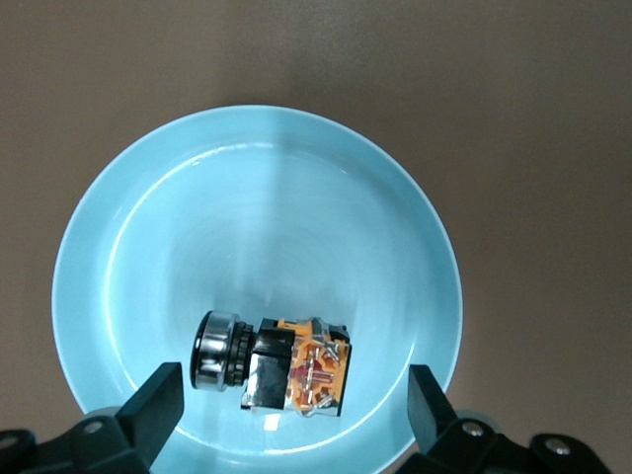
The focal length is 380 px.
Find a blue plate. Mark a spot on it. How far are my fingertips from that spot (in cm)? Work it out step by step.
Where the fingertips would meet: at (295, 386), depth ≈ 16.4 cm
Blue plate: at (148, 247), depth ≈ 18.5 cm
Forward = object depth - fingertip depth = 18.5 - 16.4 = 2.1 cm
Right of the fingertips ≈ -7.2 cm
Down from the fingertips ≈ -5.9 cm
Total distance = √(forward² + right² + down²) = √(2.1² + (-7.2)² + (-5.9)²) = 9.5 cm
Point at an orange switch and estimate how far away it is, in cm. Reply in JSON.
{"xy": [281, 366], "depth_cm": 15.9}
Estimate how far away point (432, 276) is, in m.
0.18
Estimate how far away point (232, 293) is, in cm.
18.9
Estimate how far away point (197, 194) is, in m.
0.18
